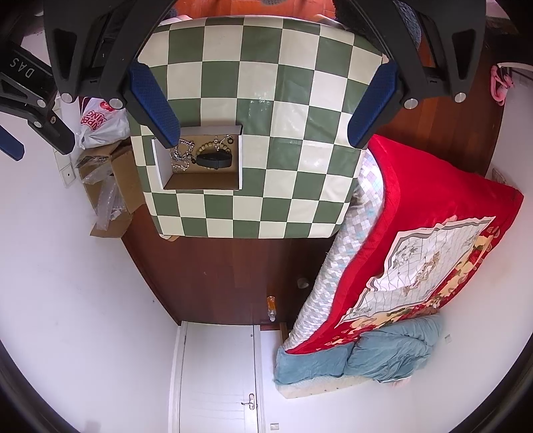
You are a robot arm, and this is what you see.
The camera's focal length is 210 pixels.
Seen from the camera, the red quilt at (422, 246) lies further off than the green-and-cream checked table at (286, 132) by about 0.19 m.
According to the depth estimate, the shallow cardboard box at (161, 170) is 0.40 m from the camera.
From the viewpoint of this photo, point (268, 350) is 1.88 m away.
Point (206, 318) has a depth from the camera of 2.00 m.
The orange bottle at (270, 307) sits 1.62 m from the camera.
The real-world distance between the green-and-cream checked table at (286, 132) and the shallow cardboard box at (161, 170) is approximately 0.29 m.
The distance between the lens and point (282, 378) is 1.47 m.
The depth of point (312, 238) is 1.28 m.
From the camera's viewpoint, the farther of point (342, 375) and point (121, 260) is point (342, 375).
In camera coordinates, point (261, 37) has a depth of 0.30 m.
